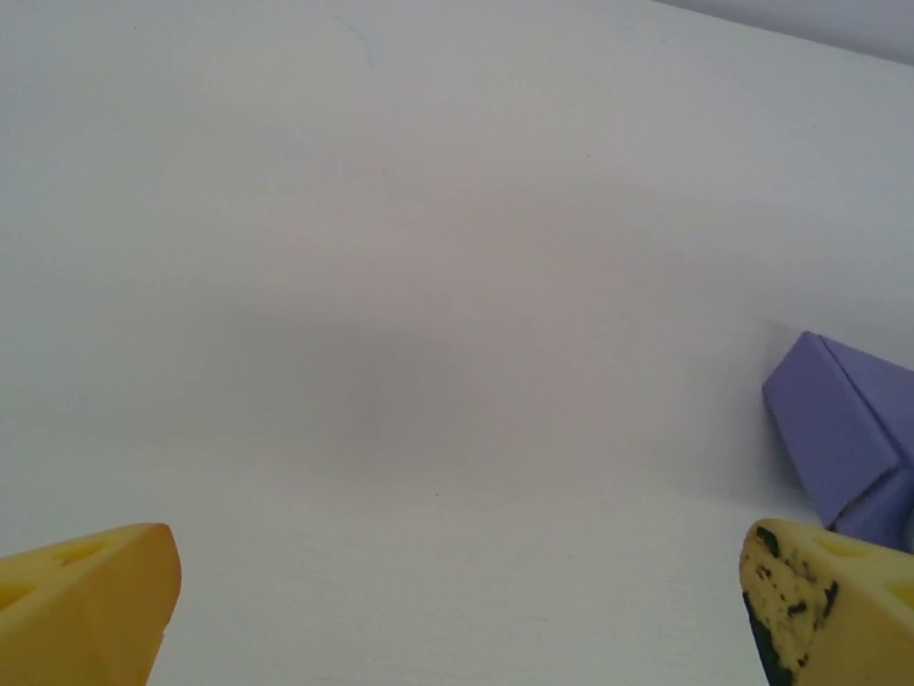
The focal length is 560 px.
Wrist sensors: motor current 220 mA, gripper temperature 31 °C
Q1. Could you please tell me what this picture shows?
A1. It shows a mostly bare white surface with a purple box-like object at the right edge and two yellow gripper fingers in the lower corners.

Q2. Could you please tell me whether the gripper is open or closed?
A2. Open

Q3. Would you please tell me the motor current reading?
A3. 220 mA

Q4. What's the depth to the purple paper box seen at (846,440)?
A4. From where the picture was taken, the purple paper box seen at (846,440) is about 23.4 cm away.

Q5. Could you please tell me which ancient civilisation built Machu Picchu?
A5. Machu Picchu was built by the Inca civilisation.

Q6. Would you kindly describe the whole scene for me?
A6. A plain, pale surface fills most of the view, with soft shadows and a few tiny specks on it. A purple, box-like object is partly cut off at the right edge. Two yellow gripper fingers reach in from the bottom corners, and the right one has dark patches on it.

